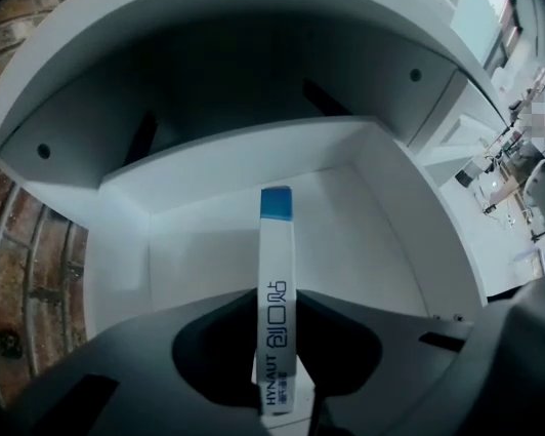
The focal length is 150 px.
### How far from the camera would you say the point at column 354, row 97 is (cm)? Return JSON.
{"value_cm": 15.2}

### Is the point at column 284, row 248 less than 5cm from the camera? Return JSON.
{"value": false}

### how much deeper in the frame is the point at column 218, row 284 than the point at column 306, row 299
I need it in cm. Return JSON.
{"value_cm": 6.5}

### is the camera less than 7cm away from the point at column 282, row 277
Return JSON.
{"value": false}

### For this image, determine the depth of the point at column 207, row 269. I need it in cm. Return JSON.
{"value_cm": 15.0}

